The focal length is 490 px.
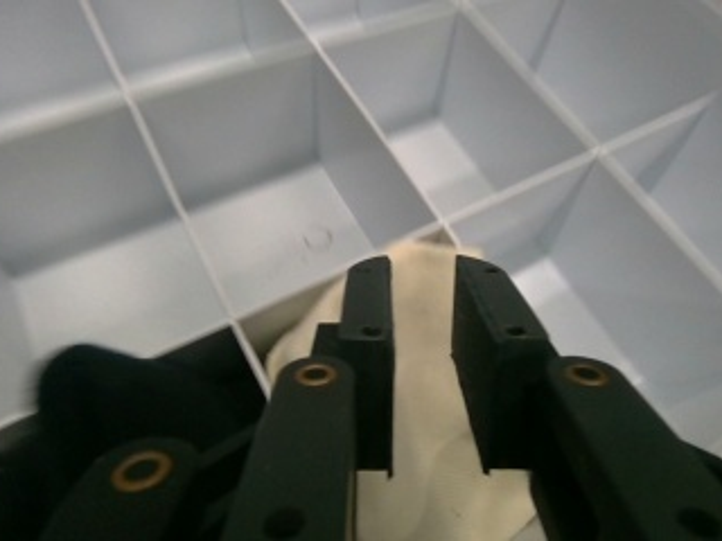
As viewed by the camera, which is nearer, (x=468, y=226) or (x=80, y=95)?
(x=468, y=226)

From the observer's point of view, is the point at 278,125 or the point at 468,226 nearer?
the point at 468,226

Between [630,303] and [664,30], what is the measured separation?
0.337 ft

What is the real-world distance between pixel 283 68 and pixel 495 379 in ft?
0.440

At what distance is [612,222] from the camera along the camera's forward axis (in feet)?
0.524

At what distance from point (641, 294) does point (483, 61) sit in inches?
3.98

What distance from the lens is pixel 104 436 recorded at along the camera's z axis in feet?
0.269

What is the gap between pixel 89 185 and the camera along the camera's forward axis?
16.3 centimetres

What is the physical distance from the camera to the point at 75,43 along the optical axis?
0.651 feet

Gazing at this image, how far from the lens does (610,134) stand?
21.4 centimetres

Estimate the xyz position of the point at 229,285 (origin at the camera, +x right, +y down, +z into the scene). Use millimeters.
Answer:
(-48, 5, 180)

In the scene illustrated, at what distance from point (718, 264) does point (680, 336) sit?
0.192 ft

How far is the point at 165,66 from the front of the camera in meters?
0.224

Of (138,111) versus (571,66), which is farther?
(571,66)

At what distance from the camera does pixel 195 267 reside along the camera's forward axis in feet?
0.597

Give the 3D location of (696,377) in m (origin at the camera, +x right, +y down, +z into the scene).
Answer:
(0.108, 0.034, 0.153)

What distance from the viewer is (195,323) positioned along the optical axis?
172 millimetres
